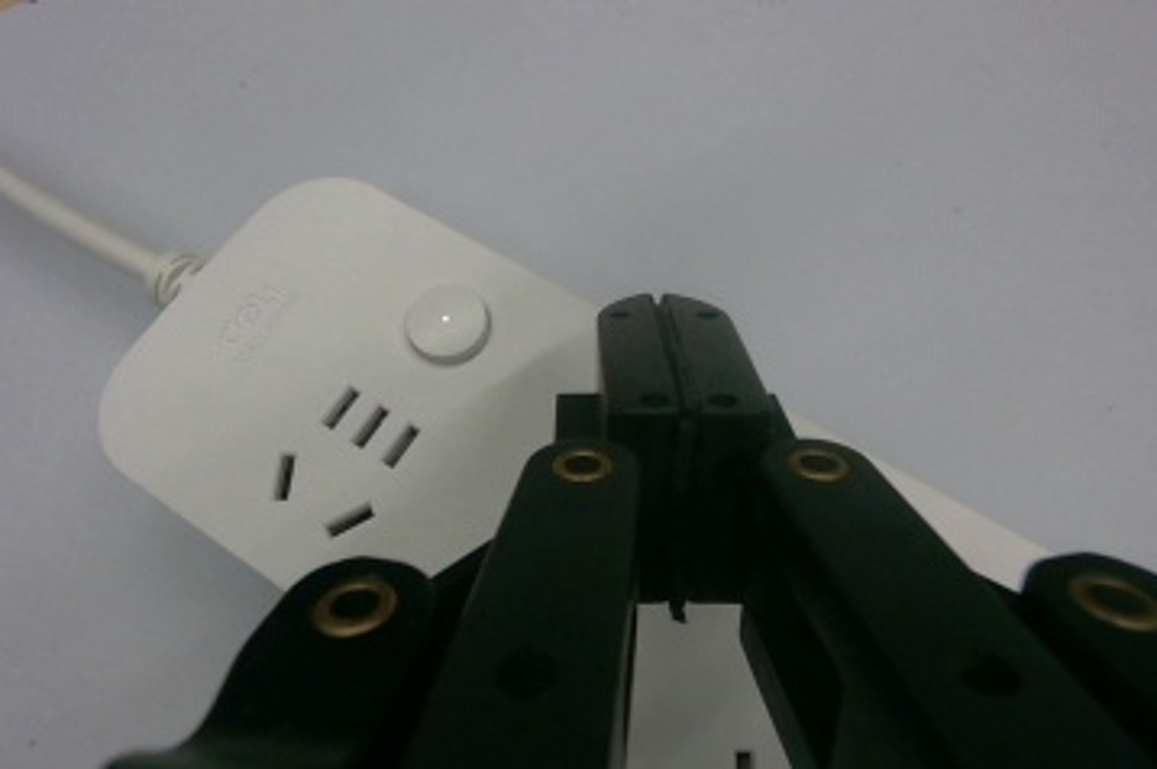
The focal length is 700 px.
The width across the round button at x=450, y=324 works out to 0.015 meters.
